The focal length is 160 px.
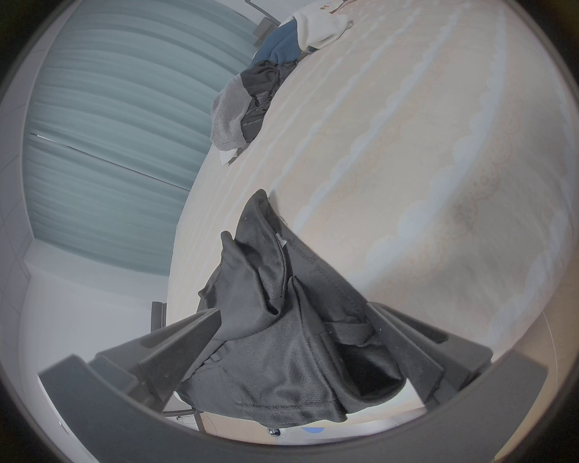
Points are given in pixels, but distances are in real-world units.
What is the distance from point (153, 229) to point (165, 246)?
1.065 ft

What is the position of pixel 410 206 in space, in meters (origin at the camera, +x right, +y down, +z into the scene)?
(0.073, -0.015, 0.081)

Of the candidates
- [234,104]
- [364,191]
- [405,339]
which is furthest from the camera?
[234,104]

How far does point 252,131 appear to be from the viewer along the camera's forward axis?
0.305 m

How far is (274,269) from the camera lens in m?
0.144

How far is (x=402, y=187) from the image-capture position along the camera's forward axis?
8.7 centimetres

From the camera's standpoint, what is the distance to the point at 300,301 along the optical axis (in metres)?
0.112

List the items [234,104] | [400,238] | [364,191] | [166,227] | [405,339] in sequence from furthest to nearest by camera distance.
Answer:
[166,227], [234,104], [364,191], [400,238], [405,339]

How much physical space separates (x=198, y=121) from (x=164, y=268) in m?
2.125

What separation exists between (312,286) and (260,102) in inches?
16.56

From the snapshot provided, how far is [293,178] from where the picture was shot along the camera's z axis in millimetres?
173

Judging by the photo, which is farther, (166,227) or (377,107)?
(166,227)

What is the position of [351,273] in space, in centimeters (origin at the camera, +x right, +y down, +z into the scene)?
(4.1, 2.8, 10.0)

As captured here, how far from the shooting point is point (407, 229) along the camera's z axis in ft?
0.262

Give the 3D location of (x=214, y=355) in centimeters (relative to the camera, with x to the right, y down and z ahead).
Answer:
(-12.1, 20.1, 20.2)

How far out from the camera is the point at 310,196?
5.79 inches

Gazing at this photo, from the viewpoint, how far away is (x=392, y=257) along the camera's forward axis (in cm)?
8.3

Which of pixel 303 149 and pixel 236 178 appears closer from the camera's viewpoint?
pixel 303 149

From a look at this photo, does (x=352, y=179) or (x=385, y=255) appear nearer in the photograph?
(x=385, y=255)

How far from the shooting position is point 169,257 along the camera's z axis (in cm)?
194.2

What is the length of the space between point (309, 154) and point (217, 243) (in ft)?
0.792

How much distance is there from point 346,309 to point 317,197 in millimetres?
94

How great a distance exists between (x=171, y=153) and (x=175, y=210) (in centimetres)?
65.0
